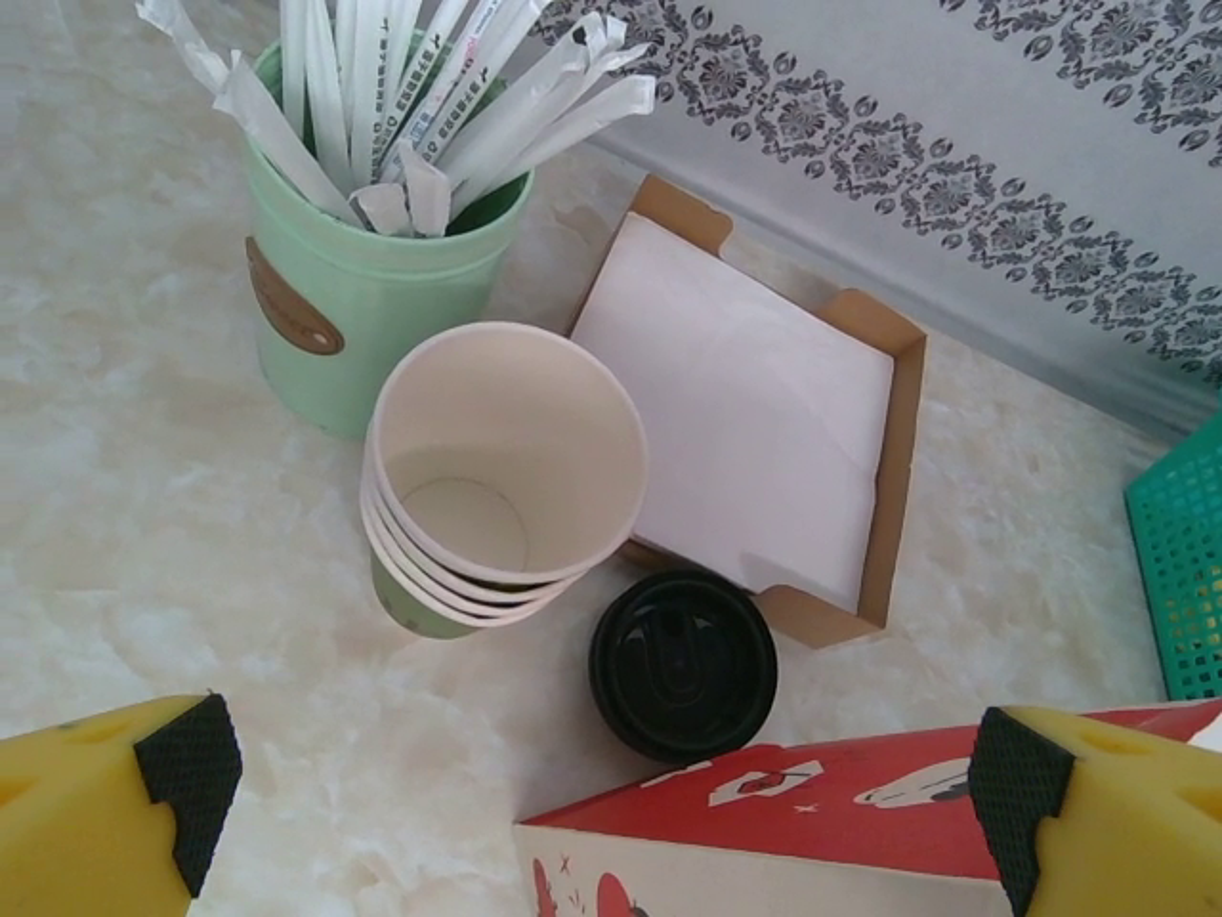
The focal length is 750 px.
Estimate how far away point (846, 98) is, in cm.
48.1
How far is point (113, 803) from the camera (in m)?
0.073
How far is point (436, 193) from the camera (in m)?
0.211
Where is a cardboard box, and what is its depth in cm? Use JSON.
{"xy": [804, 616], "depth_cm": 39.1}
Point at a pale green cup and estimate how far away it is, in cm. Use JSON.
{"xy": [384, 295], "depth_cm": 27.4}
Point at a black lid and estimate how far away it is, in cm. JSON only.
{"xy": [680, 650], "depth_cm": 37.1}
